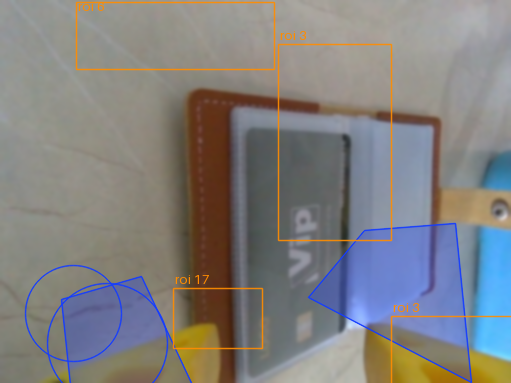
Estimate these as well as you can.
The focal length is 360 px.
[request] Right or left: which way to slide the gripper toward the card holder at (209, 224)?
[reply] left
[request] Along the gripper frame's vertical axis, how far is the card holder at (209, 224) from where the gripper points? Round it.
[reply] up 2 centimeters
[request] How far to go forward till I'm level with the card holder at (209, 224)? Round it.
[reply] 3 centimeters
